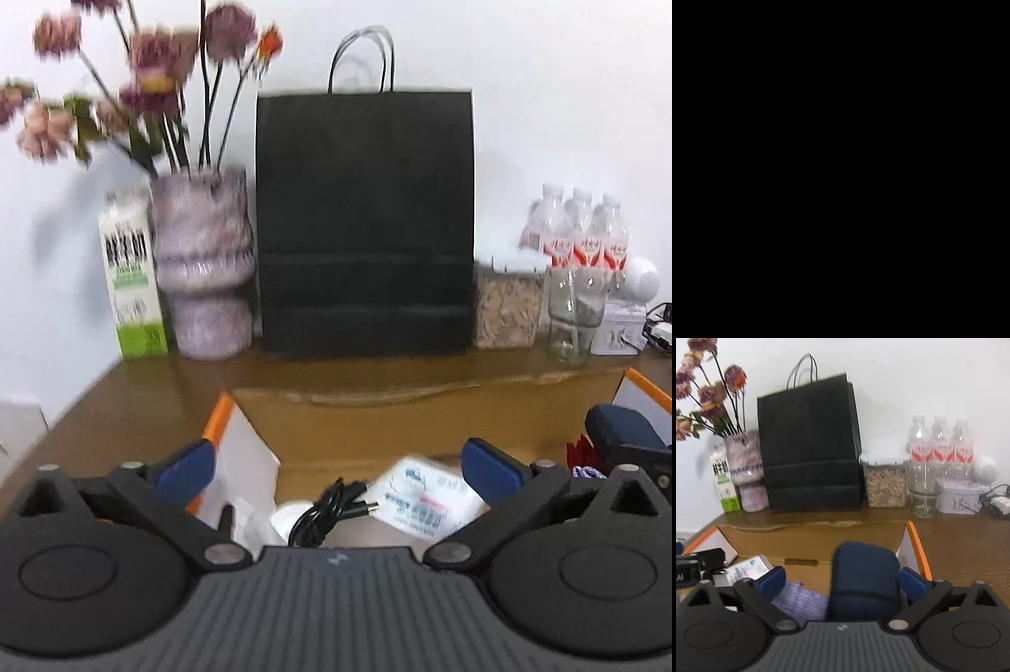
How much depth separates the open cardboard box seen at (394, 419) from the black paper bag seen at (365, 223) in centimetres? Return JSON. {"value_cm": 15.8}
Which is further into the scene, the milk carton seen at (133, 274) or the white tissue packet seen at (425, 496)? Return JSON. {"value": "milk carton"}
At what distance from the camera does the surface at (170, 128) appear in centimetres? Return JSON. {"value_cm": 35.6}
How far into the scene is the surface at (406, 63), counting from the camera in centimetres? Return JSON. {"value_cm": 44.3}
